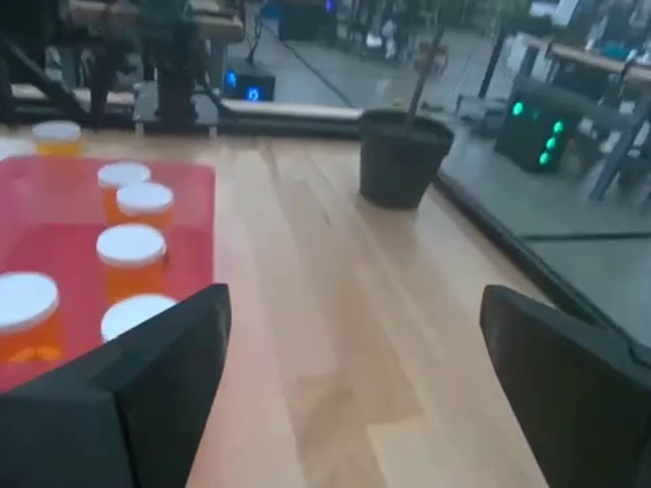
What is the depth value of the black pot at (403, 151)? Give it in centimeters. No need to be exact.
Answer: Approximately 51 cm.
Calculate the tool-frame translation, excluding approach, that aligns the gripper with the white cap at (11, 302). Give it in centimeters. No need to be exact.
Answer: Shift 18 cm to the left and 6 cm down.
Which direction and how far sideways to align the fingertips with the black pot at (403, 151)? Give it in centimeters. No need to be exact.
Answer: 9 cm to the right, roughly.
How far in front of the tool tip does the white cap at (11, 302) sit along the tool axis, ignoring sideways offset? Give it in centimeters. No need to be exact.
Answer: Around 12 cm forward.
